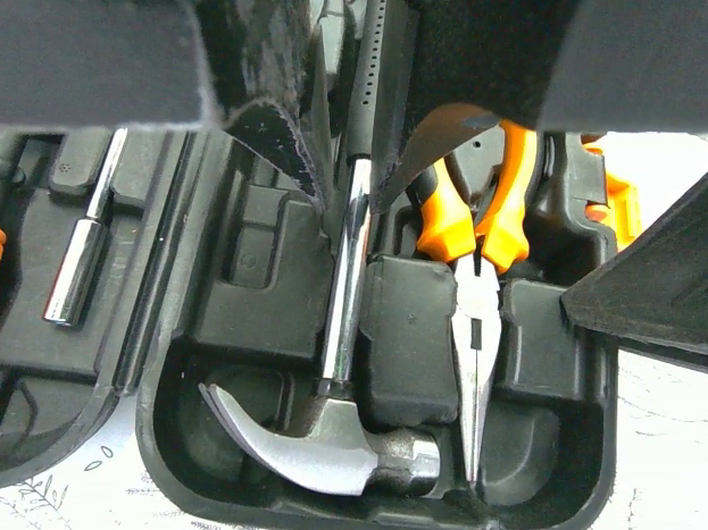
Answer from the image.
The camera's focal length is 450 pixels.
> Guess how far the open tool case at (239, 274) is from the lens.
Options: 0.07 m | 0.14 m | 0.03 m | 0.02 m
0.14 m
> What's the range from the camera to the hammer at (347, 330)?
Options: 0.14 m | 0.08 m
0.14 m
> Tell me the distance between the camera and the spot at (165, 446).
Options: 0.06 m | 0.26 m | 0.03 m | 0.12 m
0.12 m
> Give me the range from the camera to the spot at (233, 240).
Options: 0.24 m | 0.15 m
0.15 m
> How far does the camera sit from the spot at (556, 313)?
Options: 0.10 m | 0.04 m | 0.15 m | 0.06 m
0.15 m
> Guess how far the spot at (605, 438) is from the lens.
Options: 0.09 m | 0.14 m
0.14 m
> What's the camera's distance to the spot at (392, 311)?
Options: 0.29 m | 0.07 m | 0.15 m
0.15 m
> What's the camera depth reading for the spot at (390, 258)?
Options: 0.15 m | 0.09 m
0.15 m
